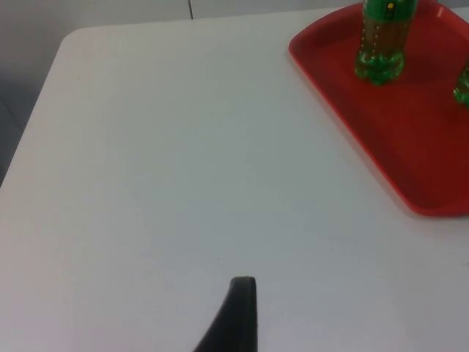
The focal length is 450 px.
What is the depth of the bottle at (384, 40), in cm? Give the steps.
Actual size ≈ 5.2 cm
Opposite edges: (361, 37), (404, 43)
Size in pixels = √((404 - 361)² + (43 - 37)²) = 43 px
Depth = focal length · actual size / size in pixels = 450 · 5.2 / 43 = 54.4 cm
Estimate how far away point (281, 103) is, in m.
0.591
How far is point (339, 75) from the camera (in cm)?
61.8
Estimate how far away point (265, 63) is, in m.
0.650
